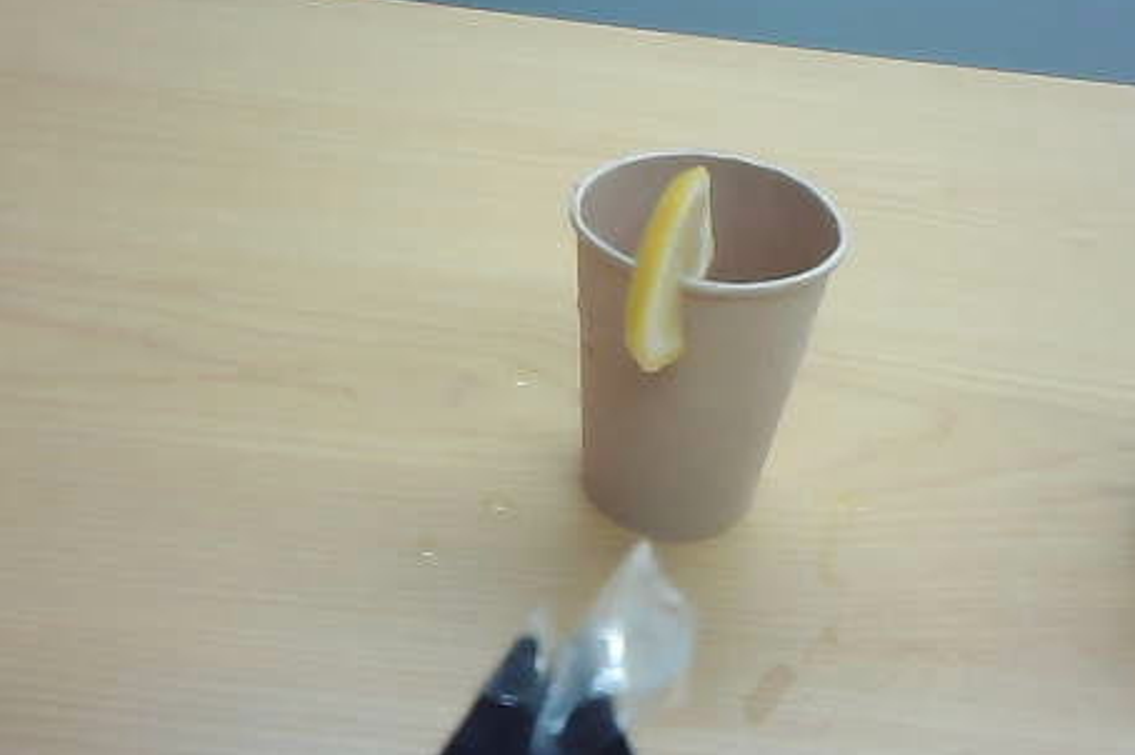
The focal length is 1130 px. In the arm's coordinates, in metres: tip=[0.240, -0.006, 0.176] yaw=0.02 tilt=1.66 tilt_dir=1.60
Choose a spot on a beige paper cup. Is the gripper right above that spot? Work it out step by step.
Beige paper cup: at (701, 351)
Where the gripper would land: below the picture
Error right in the picture ~ 0.022 m
Error up in the picture ~ 0.173 m
Picture right, in the arm's axes = (cos(yaw), sin(yaw)) = (cos(0.02), sin(0.02)) = (1.000, 0.020)
Picture up, in the arm's axes = (-sin(yaw), cos(yaw)) = (-0.020, 1.000)
Move = error right * picture right + error up * picture up = 0.022 * (1.000, 0.020) + 0.173 * (-0.020, 1.000) = (0.019, 0.173) m
New position = tip + move = (0.240, -0.006) + (0.019, 0.173) = (0.259, 0.167) m
Length of the move = sqrt(0.019**2 + 0.173**2) = 0.174 m
Lined up (within 0.02 m)? 0.174 >= 0.02, so no
